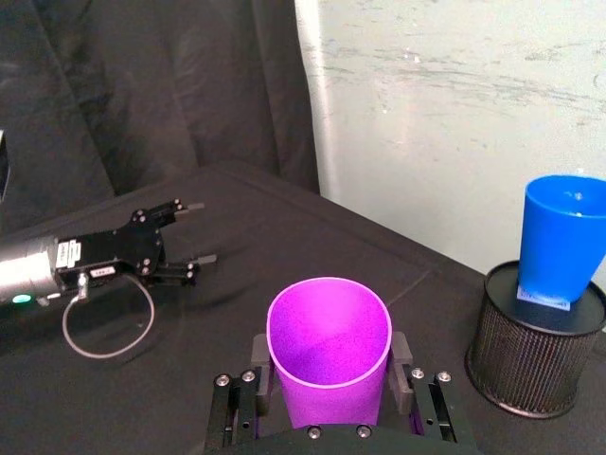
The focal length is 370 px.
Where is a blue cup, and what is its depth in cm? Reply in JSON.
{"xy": [561, 242], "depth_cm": 24.7}
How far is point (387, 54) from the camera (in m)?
0.766
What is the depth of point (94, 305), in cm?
47.9
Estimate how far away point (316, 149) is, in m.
1.095
